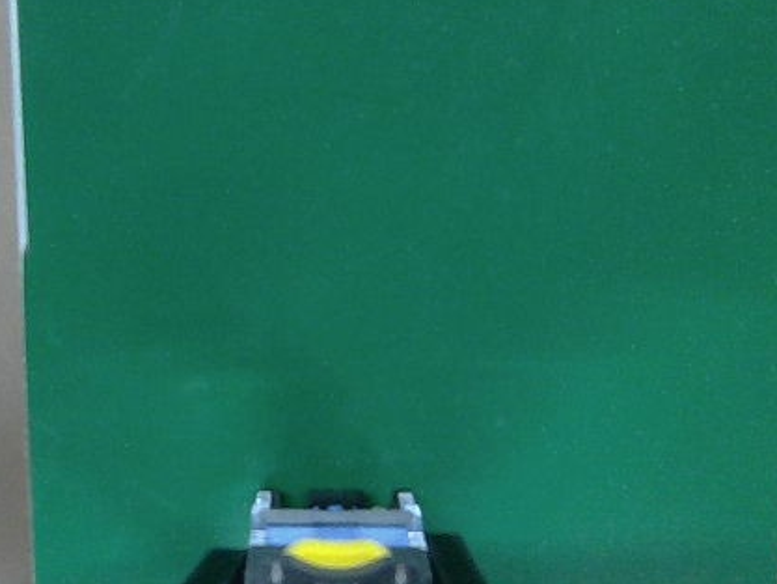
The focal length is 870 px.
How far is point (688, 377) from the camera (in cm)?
16.5
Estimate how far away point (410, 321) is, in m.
0.161
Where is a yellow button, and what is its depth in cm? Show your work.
Pixel: (360, 553)
Edges: (287, 555), (390, 555)
Apparent size = 390 − 287 = 103 px
Actual size ≈ 1.6 cm
Distance = focal length × actual size / apparent size = 870 × 1.6 / 103 = 13.5 cm
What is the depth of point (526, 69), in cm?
15.3
